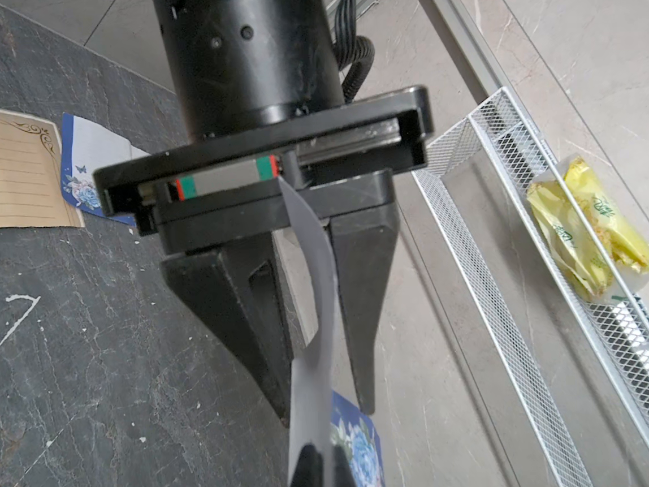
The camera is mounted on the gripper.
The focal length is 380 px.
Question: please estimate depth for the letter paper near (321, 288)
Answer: 9.7 centimetres.

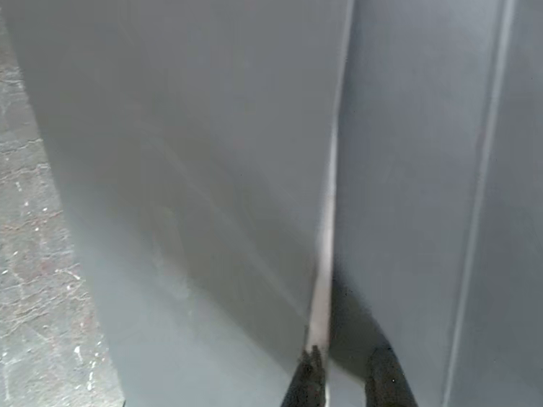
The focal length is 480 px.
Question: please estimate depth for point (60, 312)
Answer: 37.4 centimetres.

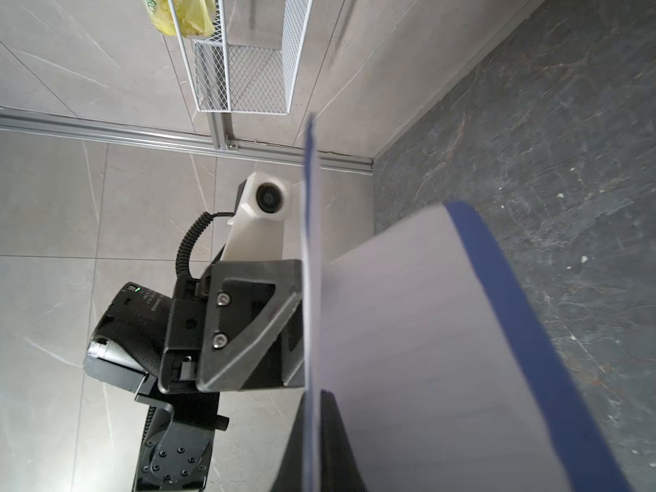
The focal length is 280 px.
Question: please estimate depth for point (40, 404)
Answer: 56.0 centimetres.

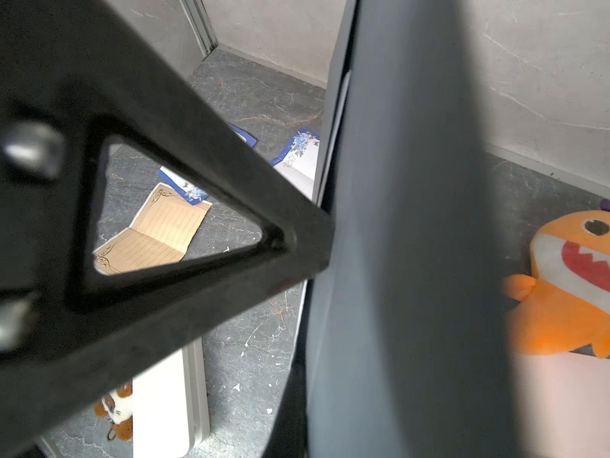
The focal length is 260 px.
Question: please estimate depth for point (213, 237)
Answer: 44.1 centimetres.

